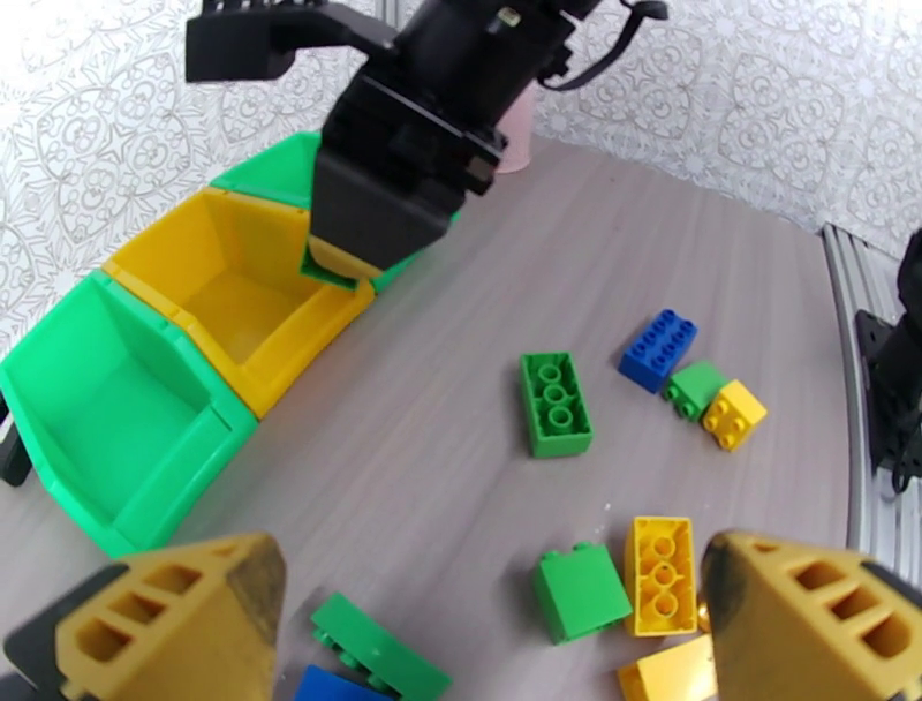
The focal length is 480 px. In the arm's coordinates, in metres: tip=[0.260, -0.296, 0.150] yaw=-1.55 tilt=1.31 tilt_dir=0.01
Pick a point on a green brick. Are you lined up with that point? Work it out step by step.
Green brick: pixel (577, 585)
Spot straight below the gripper: (474, 662)
Offset right in the image ≈ 0.045 m
Offset up in the image ≈ 0.031 m
Image right, in the arm's axes = (cos(yaw), sin(yaw)) = (cos(-1.55), sin(-1.55)) = (0.021, -1.000)
Image up, in the arm's axes = (-sin(yaw), cos(yaw)) = (1.000, 0.021)
Move = offset right × image right + offset up × image up = 0.045 × (0.021, -1.000) + 0.031 × (1.000, 0.021) = (0.032, -0.044) m
New position = tip + move = (0.260, -0.296) + (0.032, -0.044) = (0.292, -0.340) m
Length of the move = √(0.032² + (-0.044)²) = 0.054 m
Lined up (within 0.02 m)? 0.054 ≥ 0.02, so no
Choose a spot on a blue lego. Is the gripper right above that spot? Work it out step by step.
Blue lego: pixel (322, 685)
Spot straight below the gripper: (474, 662)
Offset right in the image ≈ -0.064 m
Offset up in the image ≈ -0.023 m
Image right, in the arm's axes = (cos(yaw), sin(yaw)) = (cos(-1.55), sin(-1.55)) = (0.021, -1.000)
Image up, in the arm's axes = (-sin(yaw), cos(yaw)) = (1.000, 0.021)
Move = offset right × image right + offset up × image up = -0.064 × (0.021, -1.000) + (-0.023) × (1.000, 0.021) = (-0.024, 0.064) m
New position = tip + move = (0.260, -0.296) + (-0.024, 0.064) = (0.236, -0.232) m
Length of the move = √((-0.024)² + 0.064²) = 0.068 m
Lined up (within 0.02 m)? 0.068 ≥ 0.02, so no
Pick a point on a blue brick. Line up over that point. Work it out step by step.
Blue brick: pixel (664, 341)
Spot straight below the gripper: (474, 662)
Offset right in the image ≈ 0.129 m
Offset up in the image ≈ 0.195 m
Image right, in the arm's axes = (cos(yaw), sin(yaw)) = (cos(-1.55), sin(-1.55)) = (0.021, -1.000)
Image up, in the arm's axes = (-sin(yaw), cos(yaw)) = (1.000, 0.021)
Move = offset right × image right + offset up × image up = 0.129 × (0.021, -1.000) + 0.195 × (1.000, 0.021) = (0.198, -0.125) m
New position = tip + move = (0.260, -0.296) + (0.198, -0.125) = (0.458, -0.421) m
Length of the move = √(0.198² + (-0.125)²) = 0.234 m
Lined up already (within 0.02 m)? 0.234 ≥ 0.02, so no
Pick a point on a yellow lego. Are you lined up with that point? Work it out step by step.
Yellow lego: pixel (734, 412)
Spot straight below the gripper: (474, 662)
Offset right in the image ≈ 0.157 m
Offset up in the image ≈ 0.127 m
Image right, in the arm's axes = (cos(yaw), sin(yaw)) = (cos(-1.55), sin(-1.55)) = (0.021, -1.000)
Image up, in the arm's axes = (-sin(yaw), cos(yaw)) = (1.000, 0.021)
Move = offset right × image right + offset up × image up = 0.157 × (0.021, -1.000) + 0.127 × (1.000, 0.021) = (0.130, -0.154) m
New position = tip + move = (0.260, -0.296) + (0.130, -0.154) = (0.390, -0.450) m
Length of the move = √(0.130² + (-0.154)²) = 0.202 m
Lined up (within 0.02 m)? 0.202 ≥ 0.02, so no
